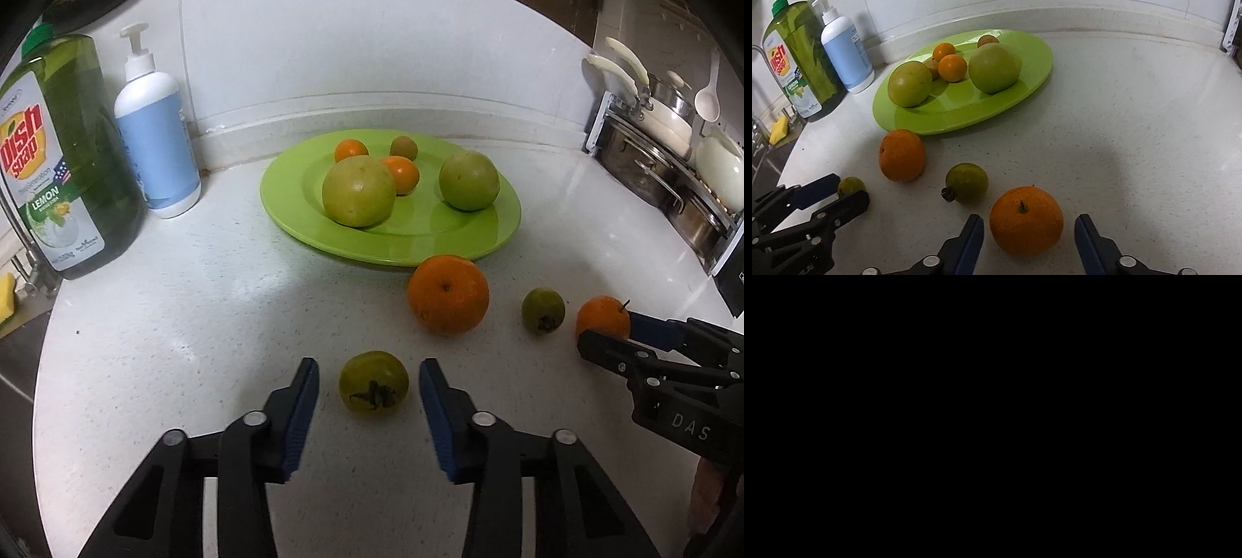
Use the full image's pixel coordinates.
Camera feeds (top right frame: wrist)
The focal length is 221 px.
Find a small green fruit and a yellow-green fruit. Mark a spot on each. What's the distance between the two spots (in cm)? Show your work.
Small green fruit: at (967, 182), depth ≈ 13.4 cm
Yellow-green fruit: at (851, 186), depth ≈ 13.7 cm
Gap in the image plane ≈ 10.6 cm
Depth gap = 13.7 − 13.4 = 0.3 cm
Straight-line distance = √(gap in the image plane² + depth gap²) = √(10.6² + 0.3²) = 10.6 cm
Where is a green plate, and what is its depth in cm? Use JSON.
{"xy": [1026, 82], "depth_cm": 19.9}
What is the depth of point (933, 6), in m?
0.267
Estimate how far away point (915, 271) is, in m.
0.066
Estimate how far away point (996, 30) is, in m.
0.287
